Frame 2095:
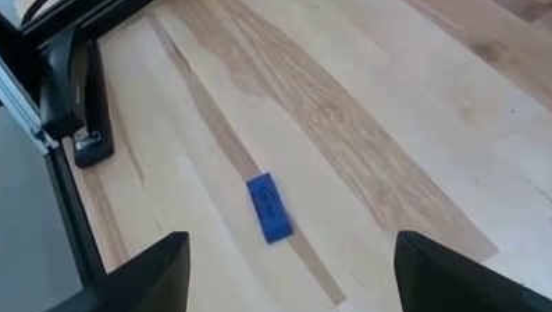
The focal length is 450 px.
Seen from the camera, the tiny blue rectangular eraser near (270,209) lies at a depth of thirty-two centimetres.
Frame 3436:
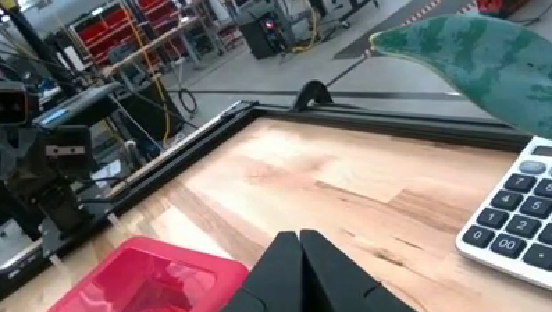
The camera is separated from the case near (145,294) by forty-three centimetres.
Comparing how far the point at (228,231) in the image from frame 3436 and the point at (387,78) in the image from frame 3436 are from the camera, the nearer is the point at (228,231) in the image from frame 3436.
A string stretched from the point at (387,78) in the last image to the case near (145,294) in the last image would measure three hundred thirteen centimetres.
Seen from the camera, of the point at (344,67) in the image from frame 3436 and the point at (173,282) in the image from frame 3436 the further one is the point at (344,67) in the image from frame 3436.
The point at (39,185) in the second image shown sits sixty-seven centimetres from the camera.
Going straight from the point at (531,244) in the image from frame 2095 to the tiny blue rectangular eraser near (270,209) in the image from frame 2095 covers sixteen centimetres.
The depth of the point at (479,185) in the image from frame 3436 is thirty-eight centimetres.
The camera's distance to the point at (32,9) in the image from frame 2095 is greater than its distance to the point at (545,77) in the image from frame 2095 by nineteen centimetres.
